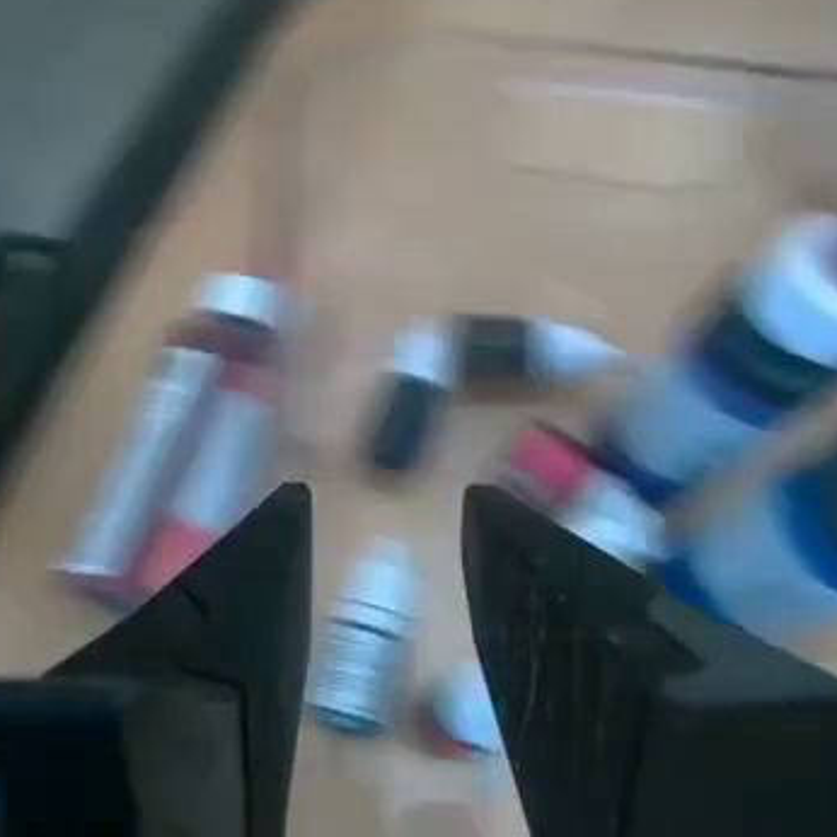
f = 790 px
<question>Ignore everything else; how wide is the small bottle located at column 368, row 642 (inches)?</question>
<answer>Close to 0.9 inches.</answer>
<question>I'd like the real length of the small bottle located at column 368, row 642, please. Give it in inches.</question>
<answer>It comes to about 2.0 inches.</answer>
